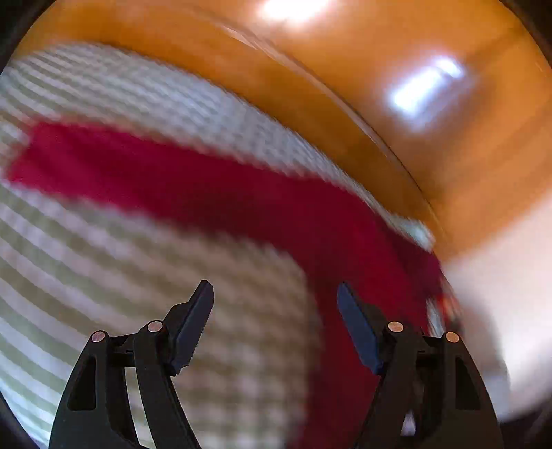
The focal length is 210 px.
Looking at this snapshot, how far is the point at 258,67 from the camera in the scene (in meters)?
0.364

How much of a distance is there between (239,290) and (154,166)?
0.567 feet

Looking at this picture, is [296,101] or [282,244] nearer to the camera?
[282,244]

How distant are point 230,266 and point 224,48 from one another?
438 mm

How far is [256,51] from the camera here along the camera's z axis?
1.096 feet

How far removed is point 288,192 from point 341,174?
9.75 inches

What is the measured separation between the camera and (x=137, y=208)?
181 mm

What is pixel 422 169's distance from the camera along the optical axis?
514mm

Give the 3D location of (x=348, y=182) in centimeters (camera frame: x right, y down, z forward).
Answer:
(20.0, -11.5, 53.3)

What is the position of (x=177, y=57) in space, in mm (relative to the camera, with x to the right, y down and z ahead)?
(-217, -382, 330)

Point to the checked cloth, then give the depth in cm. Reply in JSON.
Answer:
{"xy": [104, 259], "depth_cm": 13.9}

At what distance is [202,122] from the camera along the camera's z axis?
30.3cm

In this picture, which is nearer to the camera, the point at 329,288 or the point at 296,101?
the point at 329,288

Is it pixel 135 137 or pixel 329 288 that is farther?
pixel 329 288

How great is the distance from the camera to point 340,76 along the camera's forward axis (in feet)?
1.192

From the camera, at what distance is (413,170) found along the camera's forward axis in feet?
1.717

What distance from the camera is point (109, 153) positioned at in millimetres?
180

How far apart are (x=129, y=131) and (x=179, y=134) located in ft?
0.248
